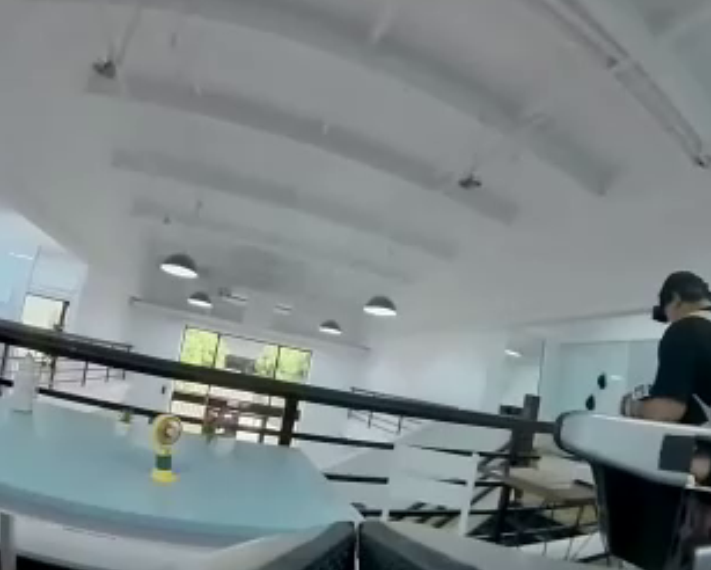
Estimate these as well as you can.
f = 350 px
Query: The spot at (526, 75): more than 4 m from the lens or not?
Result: no
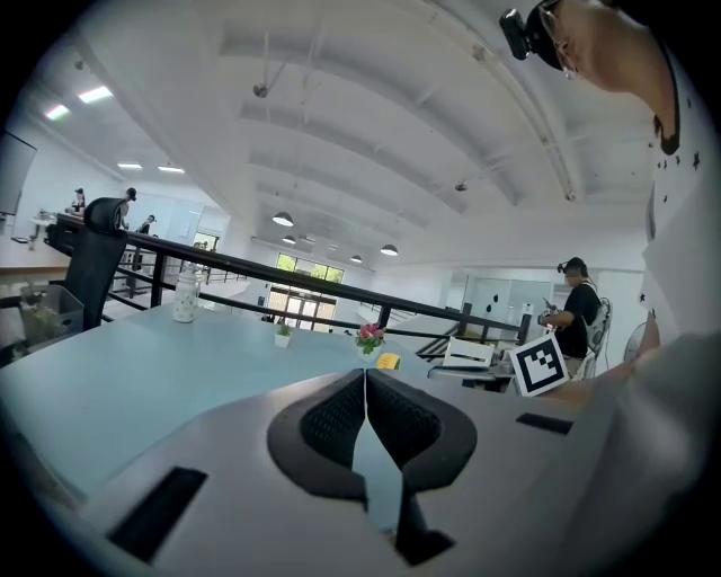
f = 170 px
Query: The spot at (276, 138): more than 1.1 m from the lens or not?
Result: yes
